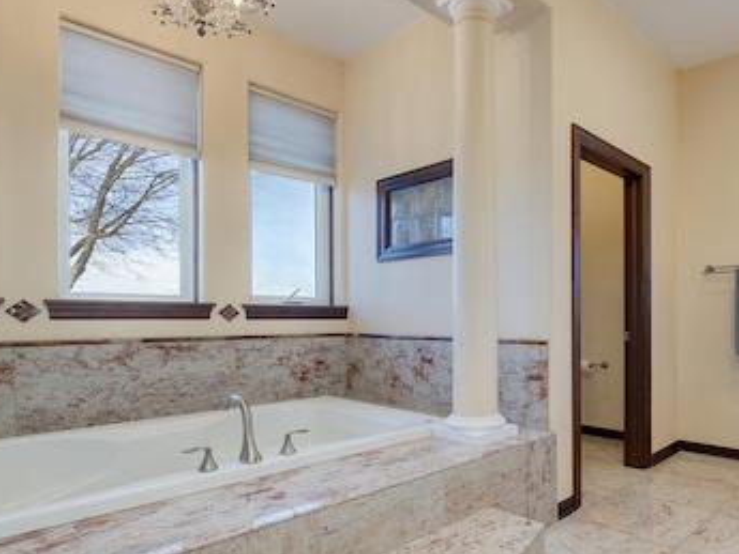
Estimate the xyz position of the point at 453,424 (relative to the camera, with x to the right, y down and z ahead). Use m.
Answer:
(0.39, 0.66, 2.12)

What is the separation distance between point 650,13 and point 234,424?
3261 millimetres

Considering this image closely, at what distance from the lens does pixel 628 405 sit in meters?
2.83

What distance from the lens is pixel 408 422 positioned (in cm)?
243

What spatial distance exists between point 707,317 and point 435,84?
7.69 feet

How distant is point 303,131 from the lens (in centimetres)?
351

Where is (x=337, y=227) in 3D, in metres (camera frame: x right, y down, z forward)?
(-0.17, -0.33, 3.60)

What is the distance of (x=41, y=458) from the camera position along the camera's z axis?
2352 millimetres

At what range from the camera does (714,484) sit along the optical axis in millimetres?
2350

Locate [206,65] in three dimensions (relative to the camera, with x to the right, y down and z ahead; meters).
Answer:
(-0.84, -1.18, 3.13)

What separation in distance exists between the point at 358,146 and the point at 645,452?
2.76 meters

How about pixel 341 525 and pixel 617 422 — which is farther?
pixel 617 422

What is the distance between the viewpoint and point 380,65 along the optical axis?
11.1 ft

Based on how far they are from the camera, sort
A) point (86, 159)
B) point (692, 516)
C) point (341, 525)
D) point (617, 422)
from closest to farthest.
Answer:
point (341, 525) → point (692, 516) → point (86, 159) → point (617, 422)

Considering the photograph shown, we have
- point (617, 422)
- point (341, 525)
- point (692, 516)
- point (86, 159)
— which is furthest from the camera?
point (617, 422)

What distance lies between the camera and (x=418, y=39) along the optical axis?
10.1 feet

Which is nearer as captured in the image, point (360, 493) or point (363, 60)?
point (360, 493)

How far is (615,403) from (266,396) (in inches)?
100

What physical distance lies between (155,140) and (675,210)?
10.6 feet

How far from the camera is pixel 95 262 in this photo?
9.34ft

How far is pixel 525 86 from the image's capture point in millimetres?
2364

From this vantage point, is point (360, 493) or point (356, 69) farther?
point (356, 69)

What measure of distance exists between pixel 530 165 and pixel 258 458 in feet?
5.65
